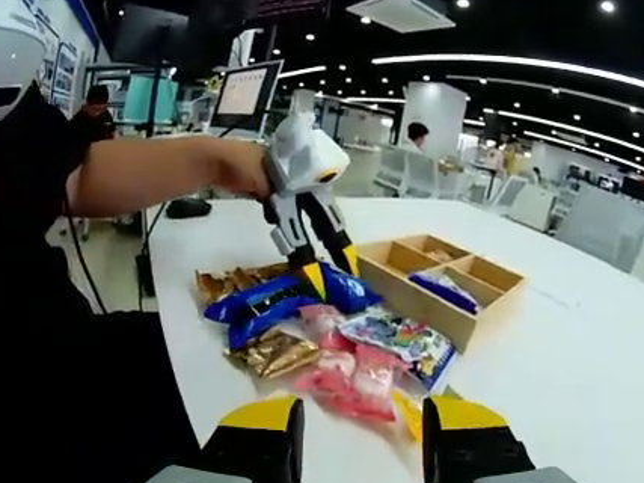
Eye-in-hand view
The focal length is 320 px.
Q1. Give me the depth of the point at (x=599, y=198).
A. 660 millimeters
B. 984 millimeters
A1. B.

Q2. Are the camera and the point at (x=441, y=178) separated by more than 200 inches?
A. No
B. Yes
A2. A.

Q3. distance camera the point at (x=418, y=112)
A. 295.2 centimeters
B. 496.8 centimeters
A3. B.

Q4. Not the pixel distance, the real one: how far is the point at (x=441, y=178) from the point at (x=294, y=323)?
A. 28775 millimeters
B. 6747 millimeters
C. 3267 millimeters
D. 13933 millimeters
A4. C.

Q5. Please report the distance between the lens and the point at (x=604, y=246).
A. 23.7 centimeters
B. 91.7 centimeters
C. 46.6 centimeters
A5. B.

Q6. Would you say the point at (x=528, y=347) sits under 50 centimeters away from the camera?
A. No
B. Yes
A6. B.

